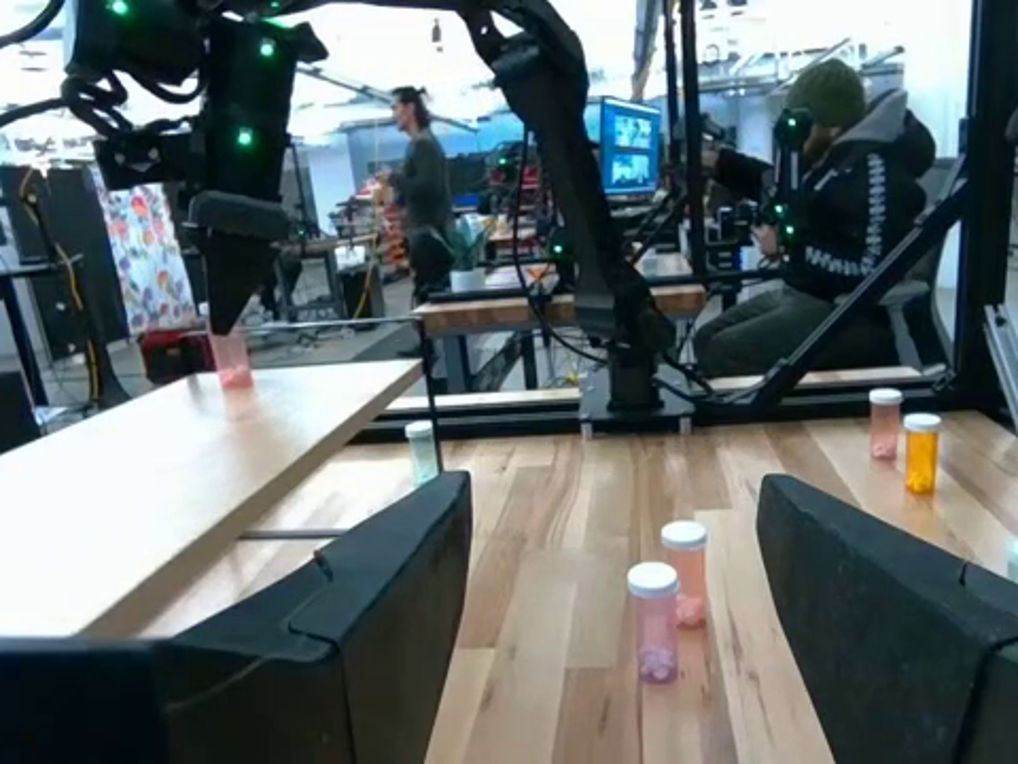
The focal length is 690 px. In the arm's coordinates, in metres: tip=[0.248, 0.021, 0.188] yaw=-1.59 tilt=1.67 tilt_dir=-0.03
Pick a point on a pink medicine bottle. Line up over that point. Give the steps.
Pink medicine bottle: at (654, 582)
Spot straight below the gripper: below the picture
Error right in the picture ≈ 0.020 m
Error up in the picture ≈ 0.220 m
Picture right, in the arm's axes = (cos(yaw), sin(yaw)) = (cos(-1.59), sin(-1.59)) = (-0.019, -1.000)
Picture up, in the arm's axes = (-sin(yaw), cos(yaw)) = (1.000, -0.019)
Move = error right * picture right + error up * picture up = 0.020 * (-0.019, -1.000) + 0.220 * (1.000, -0.019) = (0.220, -0.024) m
Target = tip + move = (0.248, 0.021) + (0.220, -0.024) = (0.468, -0.003) m
Length of the move = sqrt(0.220^2 + (-0.024)^2) = 0.221 m
Lined up before moving (within 0.02 m)? 0.221 >= 0.02, so no
